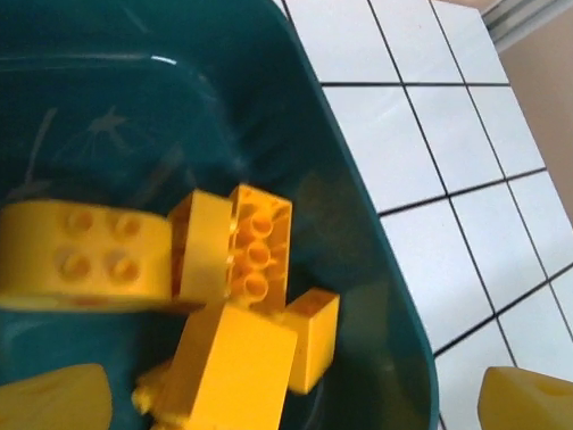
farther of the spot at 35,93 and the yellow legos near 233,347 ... The spot at 35,93.
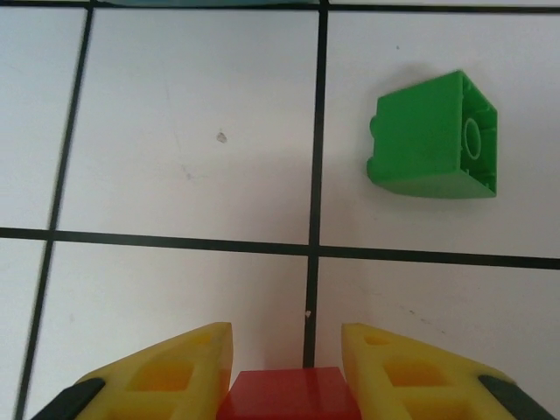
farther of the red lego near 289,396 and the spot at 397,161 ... The spot at 397,161.
